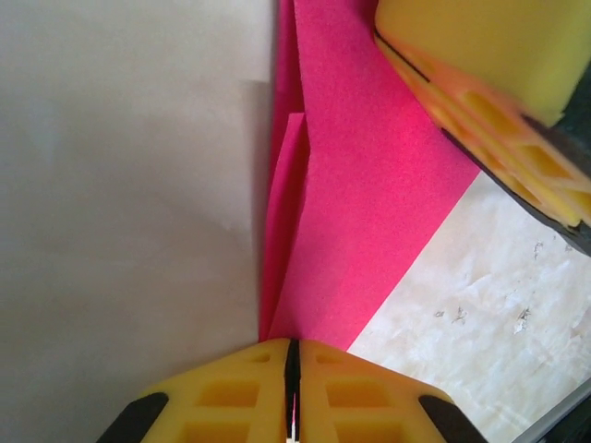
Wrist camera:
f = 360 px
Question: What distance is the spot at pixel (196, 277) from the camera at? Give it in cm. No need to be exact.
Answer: about 7 cm

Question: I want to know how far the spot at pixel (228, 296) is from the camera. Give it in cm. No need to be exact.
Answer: about 8 cm

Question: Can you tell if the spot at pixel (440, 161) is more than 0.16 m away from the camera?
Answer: no

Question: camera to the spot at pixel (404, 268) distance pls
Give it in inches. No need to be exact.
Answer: about 4 in

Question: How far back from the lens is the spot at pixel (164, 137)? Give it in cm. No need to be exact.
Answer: about 6 cm

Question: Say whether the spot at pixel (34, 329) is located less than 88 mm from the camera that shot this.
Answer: yes

